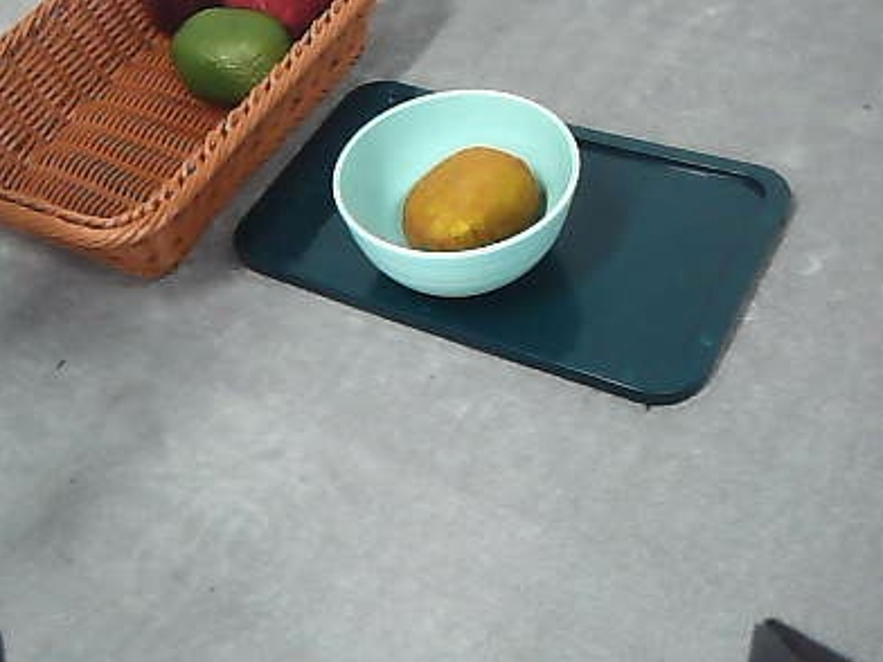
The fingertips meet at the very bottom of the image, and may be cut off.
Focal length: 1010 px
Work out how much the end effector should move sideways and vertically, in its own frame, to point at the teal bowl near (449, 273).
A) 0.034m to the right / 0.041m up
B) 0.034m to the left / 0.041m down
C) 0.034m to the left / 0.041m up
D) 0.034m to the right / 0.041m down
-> D
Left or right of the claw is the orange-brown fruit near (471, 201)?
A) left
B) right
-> B
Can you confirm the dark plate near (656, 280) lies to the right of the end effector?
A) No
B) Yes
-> B
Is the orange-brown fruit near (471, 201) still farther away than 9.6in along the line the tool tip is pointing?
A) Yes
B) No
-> A
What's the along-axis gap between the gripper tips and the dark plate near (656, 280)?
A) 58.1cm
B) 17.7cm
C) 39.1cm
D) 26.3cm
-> C
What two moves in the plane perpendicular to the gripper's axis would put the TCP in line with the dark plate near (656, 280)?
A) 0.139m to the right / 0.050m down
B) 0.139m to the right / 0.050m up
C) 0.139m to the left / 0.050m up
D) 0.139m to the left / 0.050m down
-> A
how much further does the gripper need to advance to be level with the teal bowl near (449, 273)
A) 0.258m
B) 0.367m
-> B
